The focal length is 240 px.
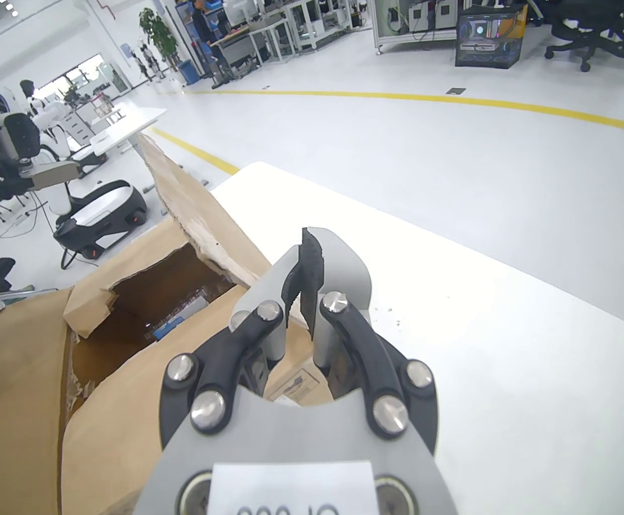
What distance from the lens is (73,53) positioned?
4.227m

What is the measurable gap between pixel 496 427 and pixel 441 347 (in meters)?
0.089

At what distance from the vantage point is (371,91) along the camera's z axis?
2.227 meters

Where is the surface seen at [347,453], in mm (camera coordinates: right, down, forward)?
(7, 43, 53)

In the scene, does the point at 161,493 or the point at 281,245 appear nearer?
the point at 161,493

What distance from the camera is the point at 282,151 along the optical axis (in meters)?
2.033

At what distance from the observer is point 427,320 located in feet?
1.026

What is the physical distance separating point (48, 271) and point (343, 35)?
5640 mm

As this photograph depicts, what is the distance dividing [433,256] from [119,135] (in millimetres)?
2202

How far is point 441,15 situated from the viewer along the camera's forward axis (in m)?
2.160

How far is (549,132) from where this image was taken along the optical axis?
1.245 metres

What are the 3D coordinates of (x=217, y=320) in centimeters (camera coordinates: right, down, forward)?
(-8.2, 5.4, 20.4)

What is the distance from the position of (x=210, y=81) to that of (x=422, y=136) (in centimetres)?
577.3

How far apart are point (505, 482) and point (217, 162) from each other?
263.2 centimetres

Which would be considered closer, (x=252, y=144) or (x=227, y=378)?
(x=227, y=378)

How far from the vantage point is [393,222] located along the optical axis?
42.4 centimetres

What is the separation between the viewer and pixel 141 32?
4623mm

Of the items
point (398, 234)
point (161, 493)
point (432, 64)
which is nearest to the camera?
point (161, 493)

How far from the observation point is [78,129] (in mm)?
3568

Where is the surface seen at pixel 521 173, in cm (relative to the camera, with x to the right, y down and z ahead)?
(103.2, -41.0, 114.6)

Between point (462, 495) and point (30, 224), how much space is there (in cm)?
489.0

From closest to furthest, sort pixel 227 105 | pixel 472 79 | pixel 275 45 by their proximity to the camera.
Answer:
pixel 472 79
pixel 227 105
pixel 275 45

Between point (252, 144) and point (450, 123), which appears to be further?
point (252, 144)
